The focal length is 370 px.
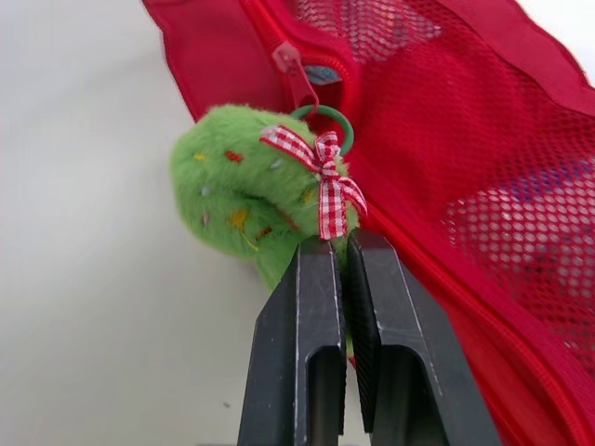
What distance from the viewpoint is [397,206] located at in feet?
0.380

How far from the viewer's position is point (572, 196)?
121 mm

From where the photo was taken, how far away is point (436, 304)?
0.215ft

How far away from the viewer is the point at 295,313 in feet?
0.209

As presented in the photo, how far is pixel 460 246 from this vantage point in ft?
0.369

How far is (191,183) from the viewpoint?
0.101m

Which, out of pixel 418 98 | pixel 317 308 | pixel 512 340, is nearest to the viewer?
pixel 317 308

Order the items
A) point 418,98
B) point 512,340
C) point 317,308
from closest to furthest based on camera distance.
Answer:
1. point 317,308
2. point 512,340
3. point 418,98

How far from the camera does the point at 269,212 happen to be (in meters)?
0.104

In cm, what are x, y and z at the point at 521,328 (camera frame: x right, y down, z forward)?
(6.1, 2.9, 9.8)

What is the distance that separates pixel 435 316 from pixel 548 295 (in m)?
0.067

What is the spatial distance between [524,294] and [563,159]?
5.6 cm

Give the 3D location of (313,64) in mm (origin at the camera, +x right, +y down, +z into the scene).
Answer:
(6, -53, 122)

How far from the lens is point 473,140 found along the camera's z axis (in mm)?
130

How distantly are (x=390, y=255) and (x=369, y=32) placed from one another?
0.360 feet

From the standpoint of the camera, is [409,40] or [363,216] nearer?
[363,216]

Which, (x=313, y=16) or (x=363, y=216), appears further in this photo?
(x=313, y=16)

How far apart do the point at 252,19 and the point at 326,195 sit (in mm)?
81

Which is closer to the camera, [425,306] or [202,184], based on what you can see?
[425,306]

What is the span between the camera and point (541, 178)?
0.413 ft

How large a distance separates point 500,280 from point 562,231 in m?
0.029

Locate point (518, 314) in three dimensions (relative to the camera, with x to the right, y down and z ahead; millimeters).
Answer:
(62, 26, 101)

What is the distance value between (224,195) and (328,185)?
1.17 inches
